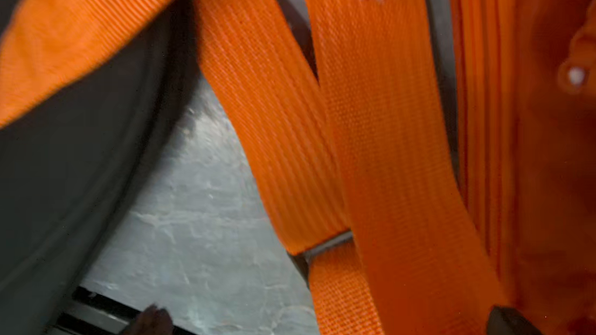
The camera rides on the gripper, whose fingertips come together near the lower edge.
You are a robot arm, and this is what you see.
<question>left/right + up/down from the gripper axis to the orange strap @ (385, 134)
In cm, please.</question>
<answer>1.5 cm to the right and 3.6 cm up.</answer>
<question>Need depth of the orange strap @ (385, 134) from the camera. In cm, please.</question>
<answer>10.9 cm.</answer>
